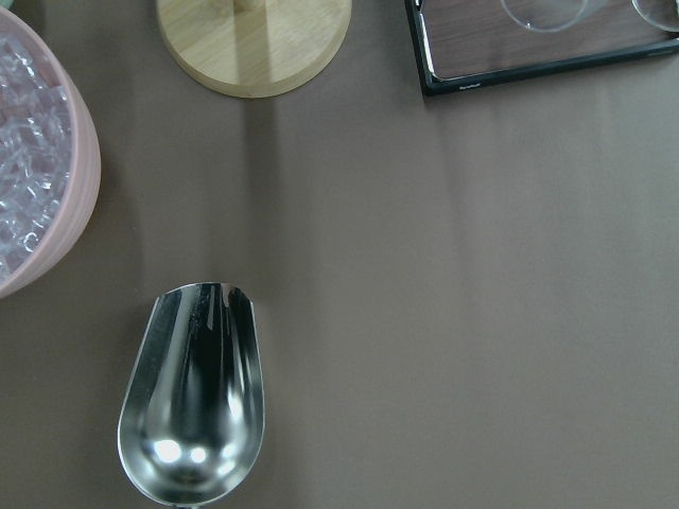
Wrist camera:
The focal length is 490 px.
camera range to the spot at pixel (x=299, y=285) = 37.7 cm
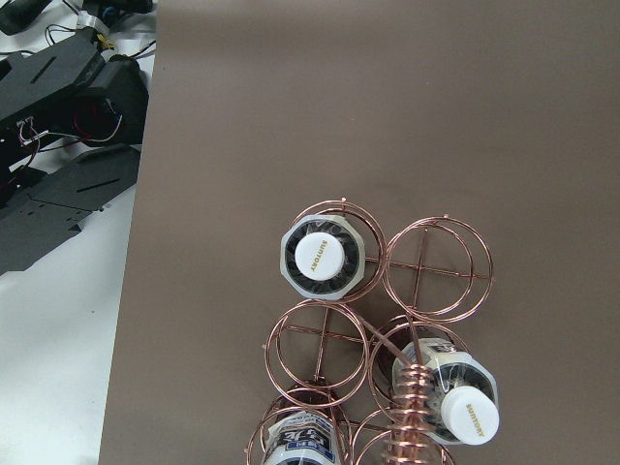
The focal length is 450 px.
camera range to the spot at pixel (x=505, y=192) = 48.0 cm
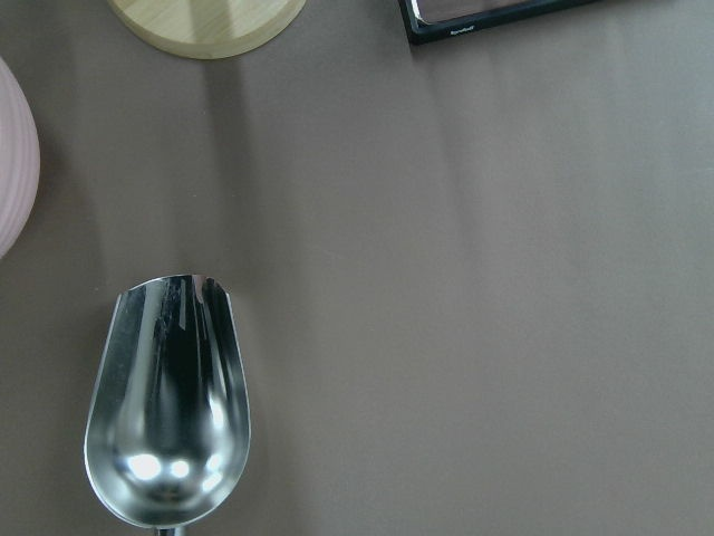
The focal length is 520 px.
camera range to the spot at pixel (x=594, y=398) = 35.0 cm
